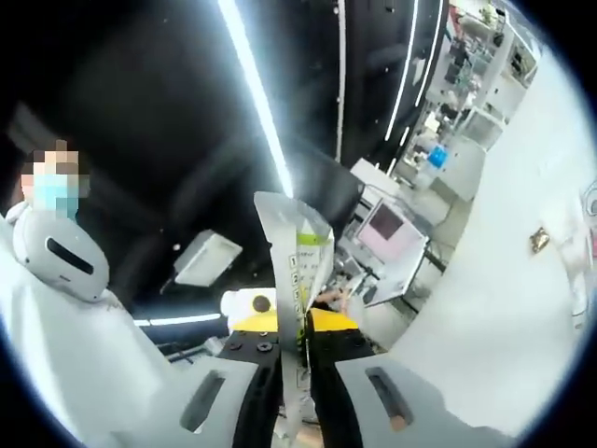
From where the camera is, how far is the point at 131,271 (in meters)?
2.106

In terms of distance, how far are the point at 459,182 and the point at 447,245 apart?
37.17 inches

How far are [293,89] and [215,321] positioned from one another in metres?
5.083

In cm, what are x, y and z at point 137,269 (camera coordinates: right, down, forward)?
(-233.3, 66.5, 217.5)

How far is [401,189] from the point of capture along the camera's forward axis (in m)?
3.717

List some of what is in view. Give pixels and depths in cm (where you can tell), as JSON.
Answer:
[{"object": "monitor", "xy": [388, 229], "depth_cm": 76.3}, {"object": "wrapper", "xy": [540, 241]}, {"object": "green-marked label", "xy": [297, 244]}]

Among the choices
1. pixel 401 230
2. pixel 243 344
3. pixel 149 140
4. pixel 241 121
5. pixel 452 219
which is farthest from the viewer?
pixel 452 219

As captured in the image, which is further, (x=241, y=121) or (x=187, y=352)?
(x=187, y=352)

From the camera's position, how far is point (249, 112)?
2122 millimetres

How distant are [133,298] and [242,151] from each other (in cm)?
301.4

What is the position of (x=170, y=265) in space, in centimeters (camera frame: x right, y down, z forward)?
(-198.9, 65.5, 263.7)

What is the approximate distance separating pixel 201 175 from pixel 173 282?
1.852 m

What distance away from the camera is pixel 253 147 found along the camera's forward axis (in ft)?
8.342

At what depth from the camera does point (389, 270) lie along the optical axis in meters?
0.813

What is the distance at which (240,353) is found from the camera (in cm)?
6.7

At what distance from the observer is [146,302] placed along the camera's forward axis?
2594mm

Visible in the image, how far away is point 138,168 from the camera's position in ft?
5.149

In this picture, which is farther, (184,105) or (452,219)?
(452,219)
